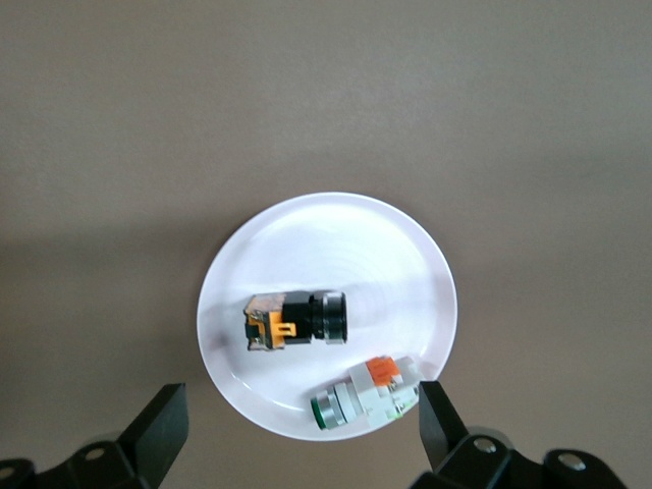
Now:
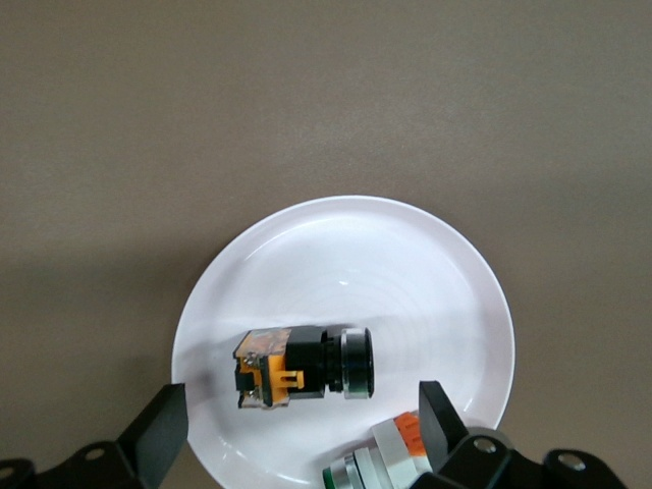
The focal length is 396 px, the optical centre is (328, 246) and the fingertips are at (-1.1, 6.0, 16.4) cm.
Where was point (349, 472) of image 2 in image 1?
[331, 399]
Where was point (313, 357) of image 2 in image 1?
[302, 313]
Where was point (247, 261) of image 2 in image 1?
[252, 242]
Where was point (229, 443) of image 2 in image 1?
[240, 379]
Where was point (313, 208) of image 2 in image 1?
[303, 201]
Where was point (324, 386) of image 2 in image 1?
[310, 335]
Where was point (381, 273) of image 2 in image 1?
[356, 251]
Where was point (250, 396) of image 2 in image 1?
[255, 342]
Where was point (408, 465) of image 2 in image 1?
[373, 392]
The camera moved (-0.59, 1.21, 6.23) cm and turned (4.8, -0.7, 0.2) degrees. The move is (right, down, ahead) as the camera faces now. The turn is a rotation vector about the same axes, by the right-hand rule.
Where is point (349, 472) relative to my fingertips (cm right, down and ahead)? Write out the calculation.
Match in image 1: (331, 399)
Lens distortion: small
Without the rotation = (331, 399) rotated by (-4.8, 0.7, -0.2) degrees = (337, 439)
Parallax in y = 439 - 472 = -33 px
Pixels from centre = 439 - 246 = 193 px
Depth = (focal length * move down - pixels from centre * move ahead) / parallax = (396 * 1.21 - 193 * 6.23) / (-33) = (479.16 - 1202.39) / (-33) = -723.23 / (-33) = 21.9 cm
Right of the camera ~ 1.2 cm
Down from the camera ~ 12.7 cm
From the fingertips = (right, down, depth) - fingertips = (1.2, 12.7, 21.9) - (-1.1, 6.0, 16.4) = (2.3, 6.7, 5.5) cm
Between the fingers? no
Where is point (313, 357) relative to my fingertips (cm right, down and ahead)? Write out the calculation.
Match in image 1: (302, 313)
Lens distortion: small
Without the rotation = (302, 313) rotated by (-4.8, 0.7, -0.2) degrees = (307, 348)
Parallax in y = 348 - 357 = -9 px, too small to triangulate
Depth ~ 18.5 cm
Right of the camera = (x - centre x) * depth / focal length = (313 - 328) * 18.5 / 396 = -0.7 cm
Down from the camera = (y - centre y) * depth / focal length = (357 - 246) * 18.5 / 396 = 5.2 cm
From the fingertips = (right, down, depth) - fingertips = (-0.7, 5.2, 18.5) - (-1.1, 6.0, 16.4) = (0.4, -0.8, 2.1) cm
Between the fingers? no
